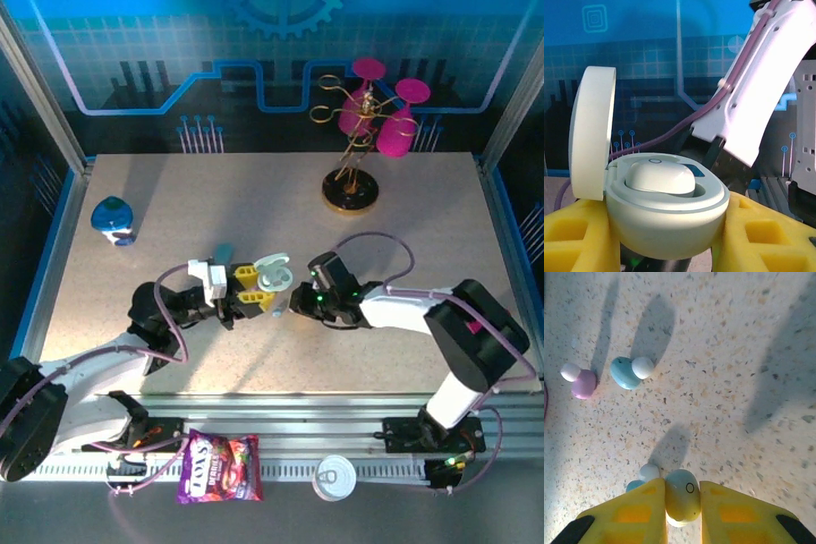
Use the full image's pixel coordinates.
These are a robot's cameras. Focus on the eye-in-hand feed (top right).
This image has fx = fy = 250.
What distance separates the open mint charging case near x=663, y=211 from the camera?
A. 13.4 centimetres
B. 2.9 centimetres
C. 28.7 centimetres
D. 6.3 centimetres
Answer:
D
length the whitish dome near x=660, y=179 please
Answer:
2.1 centimetres.
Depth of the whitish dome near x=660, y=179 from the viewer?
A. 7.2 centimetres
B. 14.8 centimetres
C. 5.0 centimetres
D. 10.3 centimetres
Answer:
A
